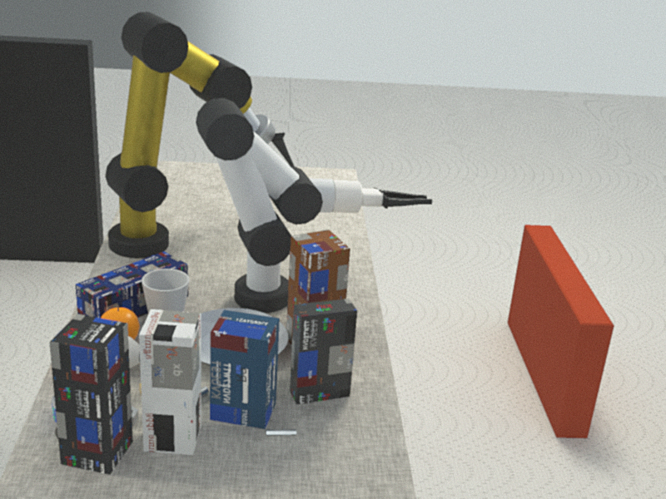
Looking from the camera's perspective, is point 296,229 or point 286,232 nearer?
point 286,232

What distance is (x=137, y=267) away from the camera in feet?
5.342

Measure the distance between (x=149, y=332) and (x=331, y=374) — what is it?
1.082 ft

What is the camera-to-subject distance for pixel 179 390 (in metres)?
1.224

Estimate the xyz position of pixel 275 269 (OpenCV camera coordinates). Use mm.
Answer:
(-106, 36, 1640)

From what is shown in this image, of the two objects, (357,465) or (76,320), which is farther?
(357,465)

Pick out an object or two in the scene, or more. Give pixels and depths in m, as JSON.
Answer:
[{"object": "box", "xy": [92, 392], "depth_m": 1.168}, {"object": "cup", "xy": [163, 284], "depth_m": 1.604}]

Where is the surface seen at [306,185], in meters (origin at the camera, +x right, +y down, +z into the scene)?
(-0.048, -0.116, 1.604)

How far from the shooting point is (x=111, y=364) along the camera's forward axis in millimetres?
1169

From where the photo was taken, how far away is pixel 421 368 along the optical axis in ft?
9.320

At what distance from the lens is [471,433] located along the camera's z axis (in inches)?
100.55

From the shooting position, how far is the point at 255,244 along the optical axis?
1.583 meters

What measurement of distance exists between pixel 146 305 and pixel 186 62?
48.1cm

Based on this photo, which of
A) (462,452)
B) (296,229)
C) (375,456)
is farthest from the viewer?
(462,452)

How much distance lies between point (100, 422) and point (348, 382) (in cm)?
40.7

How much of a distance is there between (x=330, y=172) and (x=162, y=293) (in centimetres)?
88.8

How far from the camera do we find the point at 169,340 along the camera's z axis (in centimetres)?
118.8

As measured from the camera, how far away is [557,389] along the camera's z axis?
2.562 m
